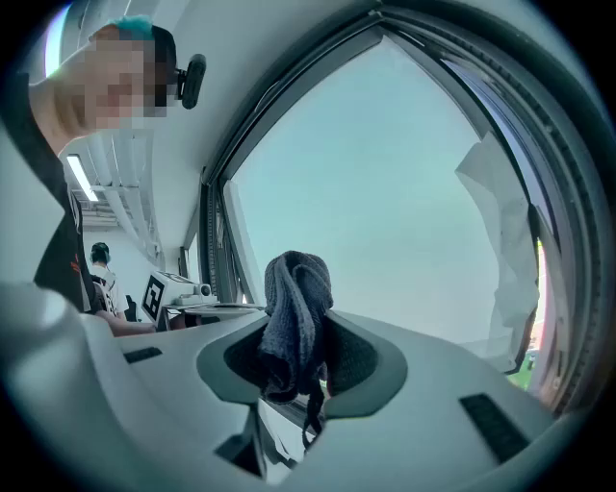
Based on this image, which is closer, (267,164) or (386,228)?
(386,228)

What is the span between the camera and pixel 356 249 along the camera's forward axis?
31.0 centimetres

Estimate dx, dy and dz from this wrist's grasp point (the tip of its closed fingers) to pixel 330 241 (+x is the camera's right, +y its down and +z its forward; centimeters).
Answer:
(6.2, -5.5, 23.9)

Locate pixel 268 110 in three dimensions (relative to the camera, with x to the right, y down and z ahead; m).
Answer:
(-0.115, -0.387, 0.328)

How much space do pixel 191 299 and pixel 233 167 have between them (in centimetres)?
54.6

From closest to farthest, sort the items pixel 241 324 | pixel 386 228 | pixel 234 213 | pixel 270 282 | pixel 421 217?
pixel 241 324
pixel 270 282
pixel 421 217
pixel 386 228
pixel 234 213

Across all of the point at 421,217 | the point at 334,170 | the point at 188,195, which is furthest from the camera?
the point at 188,195

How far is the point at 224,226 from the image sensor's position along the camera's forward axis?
0.544 meters

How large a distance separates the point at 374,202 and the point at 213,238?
0.553 m

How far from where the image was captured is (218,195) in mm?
554

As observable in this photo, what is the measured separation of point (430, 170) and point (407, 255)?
6.38 inches

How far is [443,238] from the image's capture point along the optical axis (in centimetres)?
20.0

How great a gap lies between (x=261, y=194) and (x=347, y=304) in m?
0.430

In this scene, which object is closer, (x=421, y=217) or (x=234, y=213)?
(x=421, y=217)

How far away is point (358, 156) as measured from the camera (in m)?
0.274

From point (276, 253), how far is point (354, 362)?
0.415 meters

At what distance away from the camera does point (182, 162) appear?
0.495m

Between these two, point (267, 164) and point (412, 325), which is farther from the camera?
point (267, 164)

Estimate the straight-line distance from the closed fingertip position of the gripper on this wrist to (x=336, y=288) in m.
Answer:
0.268

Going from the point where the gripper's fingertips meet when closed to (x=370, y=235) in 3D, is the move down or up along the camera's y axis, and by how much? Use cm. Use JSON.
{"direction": "up", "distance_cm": 6.7}

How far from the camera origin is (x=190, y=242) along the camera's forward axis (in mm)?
1095

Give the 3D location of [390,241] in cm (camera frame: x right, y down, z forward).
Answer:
(16.3, -0.2, 26.4)

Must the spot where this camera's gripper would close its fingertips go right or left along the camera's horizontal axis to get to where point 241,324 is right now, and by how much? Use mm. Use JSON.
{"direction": "left", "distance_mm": 31}

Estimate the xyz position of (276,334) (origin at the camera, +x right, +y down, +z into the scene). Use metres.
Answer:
(-0.016, 0.049, 0.068)

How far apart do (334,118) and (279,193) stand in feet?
0.829

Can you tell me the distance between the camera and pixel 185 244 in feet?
3.933

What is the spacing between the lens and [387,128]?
0.226m
